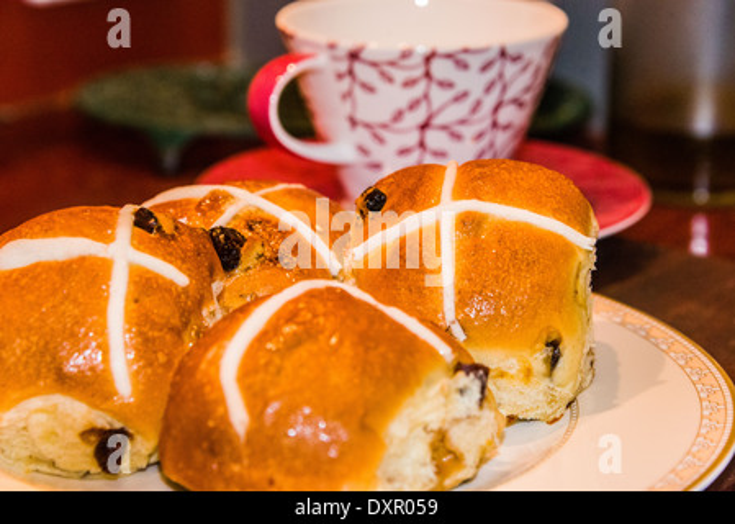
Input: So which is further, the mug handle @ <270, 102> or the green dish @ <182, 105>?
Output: That's the green dish.
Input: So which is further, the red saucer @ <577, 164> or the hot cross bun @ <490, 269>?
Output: That's the red saucer.
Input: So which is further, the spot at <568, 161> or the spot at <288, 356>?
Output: That's the spot at <568, 161>.
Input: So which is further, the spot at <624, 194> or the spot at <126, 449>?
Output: That's the spot at <624, 194>.
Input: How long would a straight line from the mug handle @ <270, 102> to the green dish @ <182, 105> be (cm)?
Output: Straight line: 16.5 cm.
